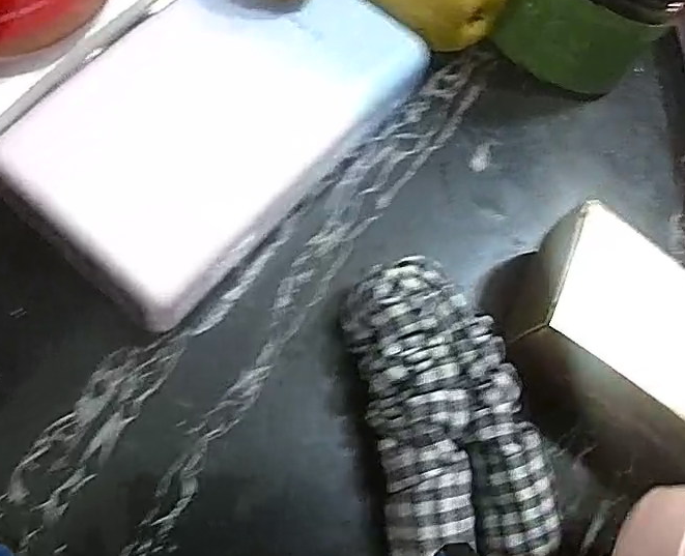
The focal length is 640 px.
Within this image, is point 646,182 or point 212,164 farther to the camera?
point 646,182

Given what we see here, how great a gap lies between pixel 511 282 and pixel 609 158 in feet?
0.248

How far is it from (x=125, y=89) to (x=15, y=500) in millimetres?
114

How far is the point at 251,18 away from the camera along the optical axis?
0.176 m

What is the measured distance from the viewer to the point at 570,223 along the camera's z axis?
174 millimetres

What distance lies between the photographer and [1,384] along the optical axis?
0.153m

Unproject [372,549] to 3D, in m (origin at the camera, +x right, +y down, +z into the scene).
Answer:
(0.010, 0.071, 0.159)

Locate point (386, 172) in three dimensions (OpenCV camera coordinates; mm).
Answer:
(14, -34, 202)

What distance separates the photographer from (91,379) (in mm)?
159

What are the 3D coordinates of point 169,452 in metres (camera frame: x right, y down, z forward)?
(-0.044, 0.045, 0.157)

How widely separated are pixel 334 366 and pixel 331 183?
2.26 inches

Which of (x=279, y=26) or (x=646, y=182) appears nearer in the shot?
(x=279, y=26)

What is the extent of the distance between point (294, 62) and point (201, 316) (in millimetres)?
76

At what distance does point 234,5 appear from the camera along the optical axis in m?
0.176

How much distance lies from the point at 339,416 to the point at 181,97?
95mm

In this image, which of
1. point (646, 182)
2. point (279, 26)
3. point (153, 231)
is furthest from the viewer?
point (646, 182)

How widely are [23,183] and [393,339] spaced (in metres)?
0.101

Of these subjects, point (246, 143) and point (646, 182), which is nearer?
point (246, 143)

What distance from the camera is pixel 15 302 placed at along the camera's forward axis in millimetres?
163

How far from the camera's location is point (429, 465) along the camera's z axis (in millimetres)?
151

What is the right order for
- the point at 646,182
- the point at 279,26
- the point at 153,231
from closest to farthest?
the point at 153,231 → the point at 279,26 → the point at 646,182

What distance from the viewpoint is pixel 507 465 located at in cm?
15.8

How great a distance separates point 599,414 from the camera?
17.5 centimetres
